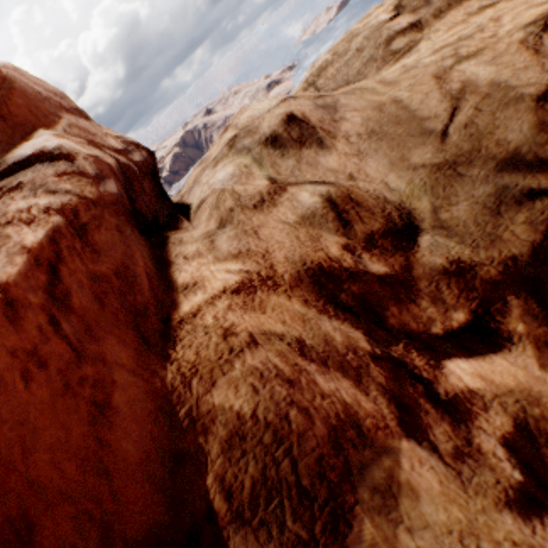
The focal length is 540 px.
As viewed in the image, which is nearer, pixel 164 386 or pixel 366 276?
pixel 164 386

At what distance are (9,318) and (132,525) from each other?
5.17ft

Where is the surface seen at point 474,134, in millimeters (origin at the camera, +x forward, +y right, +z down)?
(6291, 2125, -1526)

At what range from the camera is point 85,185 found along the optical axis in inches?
207

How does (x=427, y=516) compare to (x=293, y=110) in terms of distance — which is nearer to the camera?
(x=427, y=516)

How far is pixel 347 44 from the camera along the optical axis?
1132 cm

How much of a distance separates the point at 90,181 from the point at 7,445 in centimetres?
311

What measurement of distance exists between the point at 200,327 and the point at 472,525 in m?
2.33

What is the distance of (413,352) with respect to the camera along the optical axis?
5016 mm

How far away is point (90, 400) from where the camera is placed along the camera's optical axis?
11.8 ft

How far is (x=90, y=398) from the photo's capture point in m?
3.60

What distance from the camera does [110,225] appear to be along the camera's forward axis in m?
5.01

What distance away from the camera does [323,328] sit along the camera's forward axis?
491cm

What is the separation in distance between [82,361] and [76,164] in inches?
103

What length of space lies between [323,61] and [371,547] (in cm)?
1049

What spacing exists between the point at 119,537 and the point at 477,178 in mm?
4874

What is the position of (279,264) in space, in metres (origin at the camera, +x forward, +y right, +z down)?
(5.44, 0.02, -0.09)

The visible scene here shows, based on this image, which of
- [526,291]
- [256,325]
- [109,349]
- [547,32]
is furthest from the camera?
[547,32]

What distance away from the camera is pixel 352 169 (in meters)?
7.15

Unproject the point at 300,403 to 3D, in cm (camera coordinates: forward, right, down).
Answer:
(381, 15, 89)

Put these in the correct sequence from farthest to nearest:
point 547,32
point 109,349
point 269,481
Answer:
point 547,32, point 109,349, point 269,481

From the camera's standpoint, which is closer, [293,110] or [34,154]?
[34,154]

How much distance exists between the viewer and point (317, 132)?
25.4 ft
